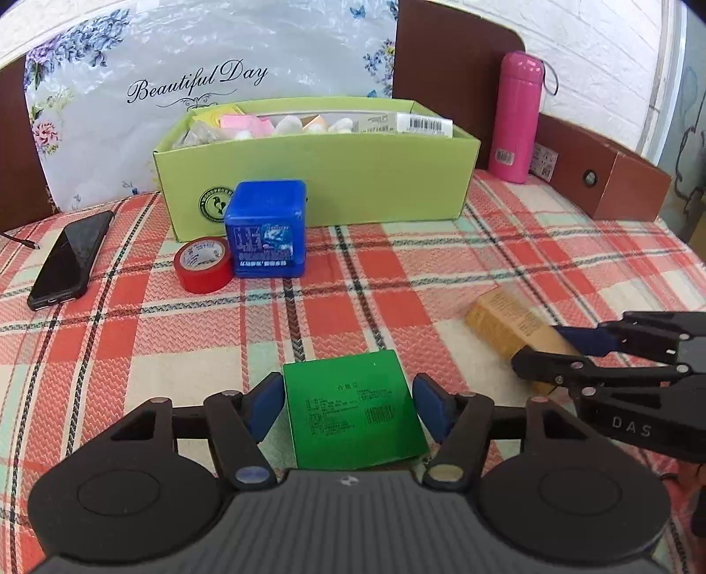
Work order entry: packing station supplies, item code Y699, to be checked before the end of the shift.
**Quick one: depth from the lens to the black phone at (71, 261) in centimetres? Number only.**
23.1

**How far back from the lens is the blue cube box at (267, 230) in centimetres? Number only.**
20.9

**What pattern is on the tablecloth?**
A plaid check pattern

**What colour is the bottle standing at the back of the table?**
Pink

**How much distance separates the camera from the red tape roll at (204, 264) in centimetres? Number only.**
22.2

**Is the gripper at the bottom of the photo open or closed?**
Open, around a box

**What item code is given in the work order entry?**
The item code is Y699.

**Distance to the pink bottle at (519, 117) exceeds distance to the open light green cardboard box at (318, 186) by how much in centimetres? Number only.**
10.1

